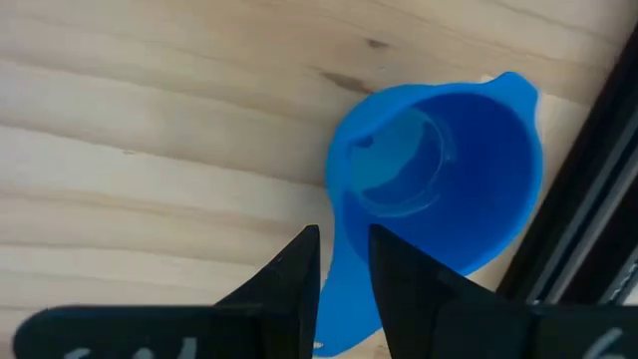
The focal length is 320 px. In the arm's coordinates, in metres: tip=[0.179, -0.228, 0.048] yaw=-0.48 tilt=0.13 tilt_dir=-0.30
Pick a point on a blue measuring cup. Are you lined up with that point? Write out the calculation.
Blue measuring cup: pixel (438, 175)
Spot straight below the gripper: (340, 223)
Offset right in the picture ≈ 0.062 m
Offset up in the picture ≈ 0.001 m
Picture right, in the arm's axes = (cos(yaw), sin(yaw)) = (cos(-0.48), sin(-0.48)) = (0.887, -0.462)
Picture up, in the arm's axes = (-sin(yaw), cos(yaw)) = (0.462, 0.887)
Move = offset right × picture right + offset up × picture up = 0.062 × (0.887, -0.462) + 0.001 × (0.462, 0.887) = (0.055, -0.028) m
Target = tip + move = (0.179, -0.228) + (0.055, -0.028) = (0.234, -0.256) m
Length of the move = √(0.055² + (-0.028)²) = 0.062 m
Lined up (within 0.02 m)? 0.062 ≥ 0.02, so no
